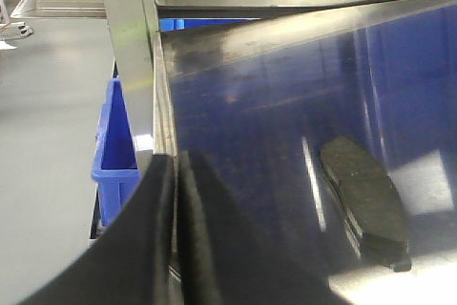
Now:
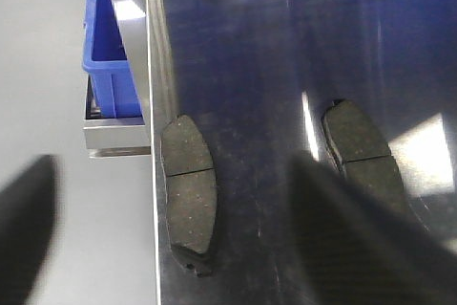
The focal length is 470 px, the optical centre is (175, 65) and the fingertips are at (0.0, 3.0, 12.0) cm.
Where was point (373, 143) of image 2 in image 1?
[368, 167]
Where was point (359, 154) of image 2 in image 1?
[354, 175]
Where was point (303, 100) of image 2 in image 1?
[301, 143]
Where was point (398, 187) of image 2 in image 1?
[395, 201]
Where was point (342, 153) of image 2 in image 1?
[338, 176]
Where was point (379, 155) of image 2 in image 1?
[374, 176]
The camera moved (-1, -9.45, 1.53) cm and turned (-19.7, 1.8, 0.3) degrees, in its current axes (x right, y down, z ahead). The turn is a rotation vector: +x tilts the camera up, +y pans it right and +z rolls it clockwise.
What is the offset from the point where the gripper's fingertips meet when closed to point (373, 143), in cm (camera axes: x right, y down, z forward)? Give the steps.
Same point in image 1: (368, 167)
Lens distortion: small
With the camera's turn undone = (368, 167) rotated by (19.7, -1.8, -0.3) degrees = (348, 2)
Shift in y = 2 - 143 = -141 px
Pixels from centre = 2 - 65 = -63 px
Depth = (focal length * move down - pixels from centre * move ahead) / shift = (470 * (-9.45) - (-63) * 1.53) / (-141) = (-4441.5 - (-96.39)) / (-141) = -4345.11 / (-141) = 30.8 cm
Right of the camera = (x - centre x) * depth / focal length = (373 - 175) * 30.8 / 470 = 13.0 cm
Down from the camera = (y - centre y) * depth / focal length = (143 - 65) * 30.8 / 470 = 5.1 cm
From the fingertips = (right, down, depth) - fingertips = (13.0, 5.1, 30.8) - (0.0, 3.0, 12.0) = (13.0, 2.1, 18.8) cm
Between the fingers? no
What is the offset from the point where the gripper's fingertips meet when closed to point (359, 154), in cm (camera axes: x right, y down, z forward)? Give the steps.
Same point in image 1: (354, 175)
Lens distortion: small
With the camera's turn undone = (354, 175) rotated by (19.7, -1.8, -0.3) degrees = (334, 10)
Shift in y = 10 - 154 = -144 px
Pixels from centre = 10 - 65 = -55 px
Depth = (focal length * move down - pixels from centre * move ahead) / shift = (470 * (-9.45) - (-55) * 1.53) / (-144) = (-4441.5 - (-84.15)) / (-144) = -4357.35 / (-144) = 30.3 cm
Right of the camera ≈ 11.7 cm
Down from the camera ≈ 5.7 cm
From the fingertips = (right, down, depth) - fingertips = (11.7, 5.7, 30.3) - (0.0, 3.0, 12.0) = (11.7, 2.7, 18.3) cm
Between the fingers? no
